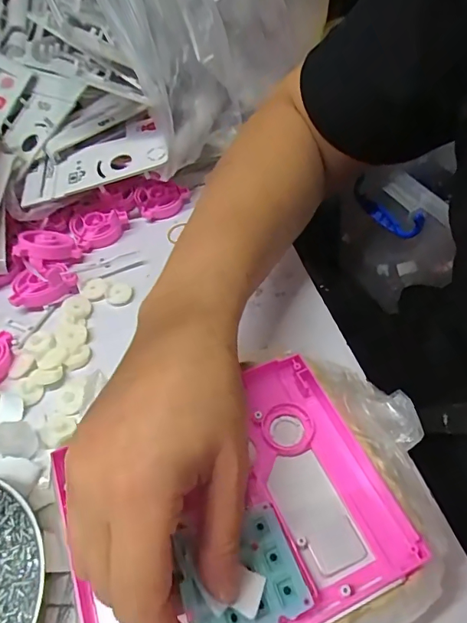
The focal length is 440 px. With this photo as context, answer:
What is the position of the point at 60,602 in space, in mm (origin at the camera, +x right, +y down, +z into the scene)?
(-95, 160, 241)

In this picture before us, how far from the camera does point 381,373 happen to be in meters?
0.405

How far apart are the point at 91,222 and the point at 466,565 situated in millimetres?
397

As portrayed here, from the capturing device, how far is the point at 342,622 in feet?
0.659

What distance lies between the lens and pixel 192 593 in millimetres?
192

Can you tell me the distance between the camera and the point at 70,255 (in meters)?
0.404

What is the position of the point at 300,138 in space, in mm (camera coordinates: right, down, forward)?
(45, -117, 298)

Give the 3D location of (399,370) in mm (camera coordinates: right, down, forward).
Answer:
(151, 53, 401)

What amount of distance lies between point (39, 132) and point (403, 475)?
0.445m

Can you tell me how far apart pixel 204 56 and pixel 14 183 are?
0.713 feet

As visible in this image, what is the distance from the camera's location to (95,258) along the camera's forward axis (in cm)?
42.6

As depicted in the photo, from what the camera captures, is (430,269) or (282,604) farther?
(430,269)

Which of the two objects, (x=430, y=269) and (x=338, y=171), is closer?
(x=338, y=171)

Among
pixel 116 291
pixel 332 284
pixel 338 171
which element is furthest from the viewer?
pixel 332 284

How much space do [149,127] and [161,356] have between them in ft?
1.061

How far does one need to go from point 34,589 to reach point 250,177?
271 mm

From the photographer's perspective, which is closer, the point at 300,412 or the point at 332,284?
the point at 300,412

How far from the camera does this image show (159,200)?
448 mm

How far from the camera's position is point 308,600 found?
202 mm

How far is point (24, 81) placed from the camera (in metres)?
0.460

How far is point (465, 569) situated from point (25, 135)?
1.672 feet

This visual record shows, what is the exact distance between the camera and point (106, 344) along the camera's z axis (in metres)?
0.355

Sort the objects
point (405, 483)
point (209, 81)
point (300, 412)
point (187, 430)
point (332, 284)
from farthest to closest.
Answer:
point (332, 284), point (209, 81), point (300, 412), point (405, 483), point (187, 430)
